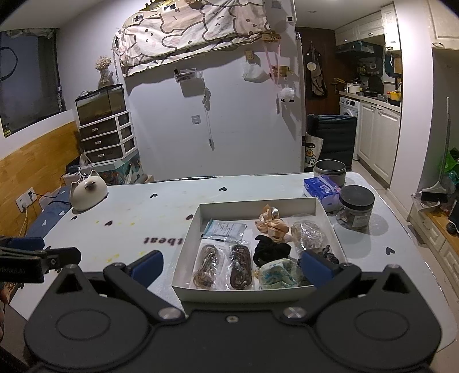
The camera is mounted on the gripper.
Query: Which horizontal direction does the metal tin @ [329, 170] take toward the white shallow box @ [259, 204] in this image, right or left?
a. left
b. right
Result: a
Query: Looking at the pale green floral scrunchie @ [279, 275], would the blue-white sachet have to come closer to the camera or go farther from it to end up there?
a. farther
b. closer
Result: b
Query: Taking the tissue pack as the fixed target, in which direction, right or left, must the cat-shaped ceramic pot @ [87, 190] travel within the frame?
a. left
b. right
Result: b
